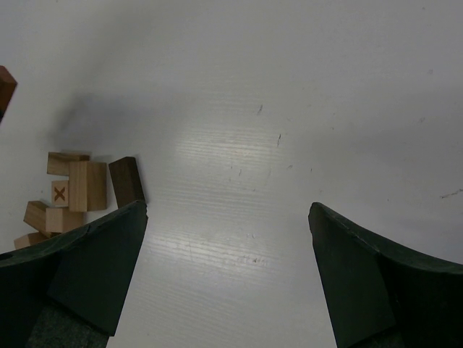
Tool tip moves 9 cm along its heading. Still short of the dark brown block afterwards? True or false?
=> true
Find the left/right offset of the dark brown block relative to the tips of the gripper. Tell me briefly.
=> Close to 12.1 cm left.
